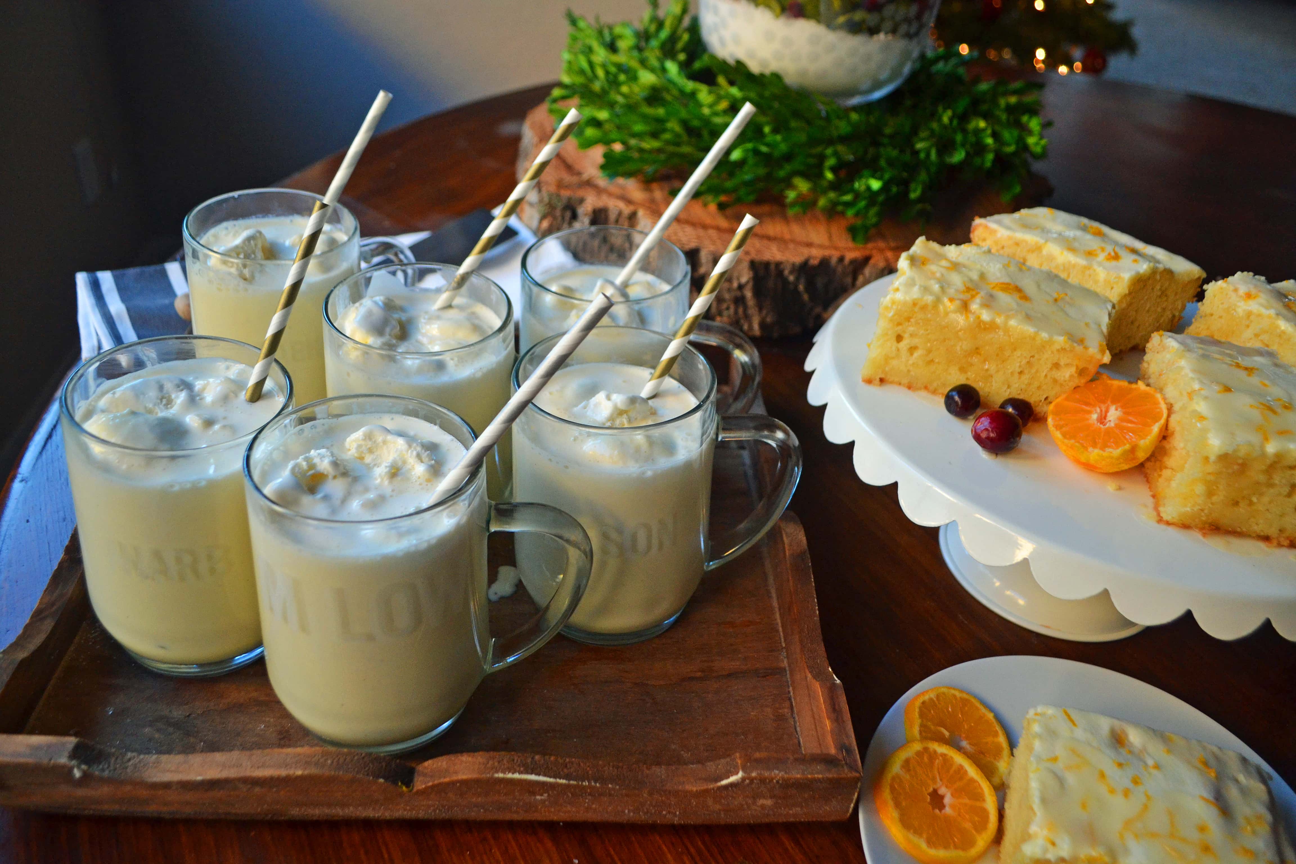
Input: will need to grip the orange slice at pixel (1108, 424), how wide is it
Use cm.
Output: 4.9
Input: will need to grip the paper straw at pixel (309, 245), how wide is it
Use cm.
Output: 0.5
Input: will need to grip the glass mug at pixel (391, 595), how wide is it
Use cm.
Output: 12.4
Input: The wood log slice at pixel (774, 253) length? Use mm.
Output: 300
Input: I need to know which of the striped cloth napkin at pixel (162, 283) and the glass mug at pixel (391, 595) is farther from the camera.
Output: striped cloth napkin
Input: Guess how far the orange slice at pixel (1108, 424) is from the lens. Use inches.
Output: 21.4
